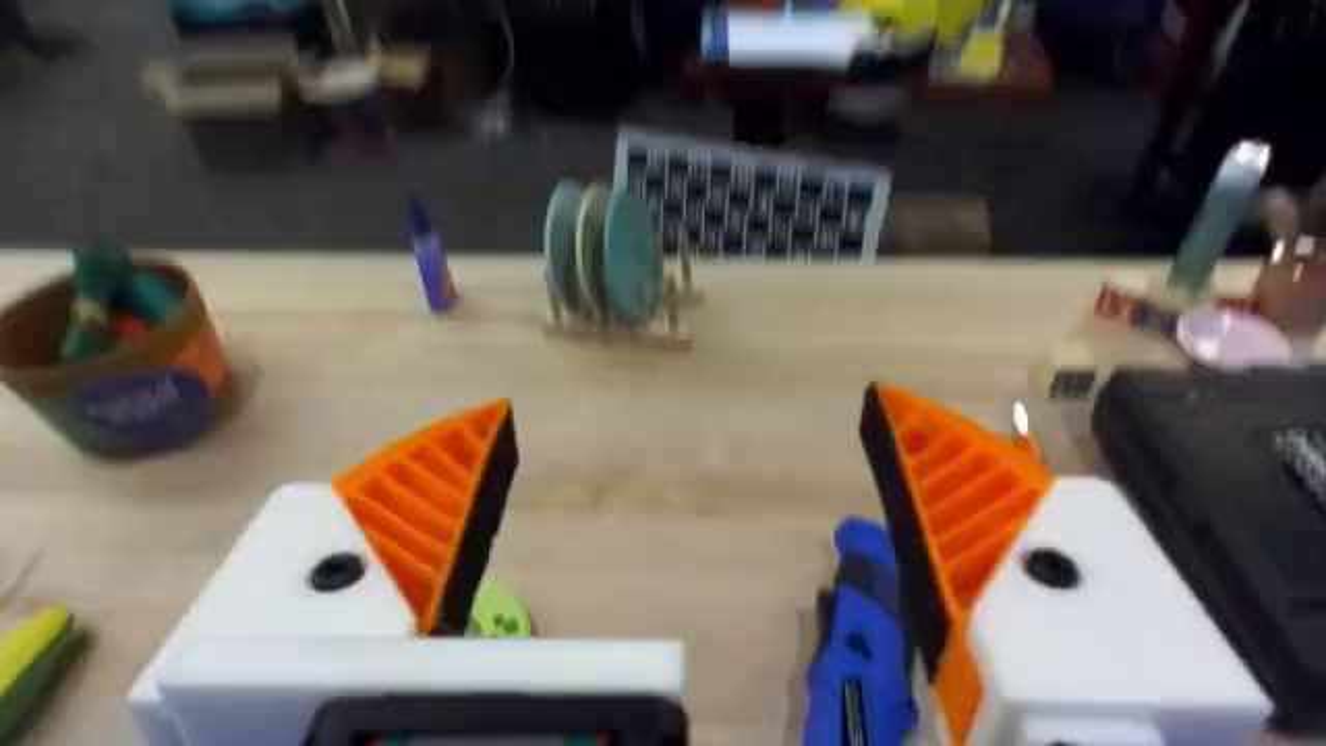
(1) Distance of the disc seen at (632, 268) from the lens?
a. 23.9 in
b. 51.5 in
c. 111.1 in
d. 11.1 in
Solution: a. 23.9 in
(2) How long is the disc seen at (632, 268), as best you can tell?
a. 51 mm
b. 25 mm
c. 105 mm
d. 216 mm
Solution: c. 105 mm
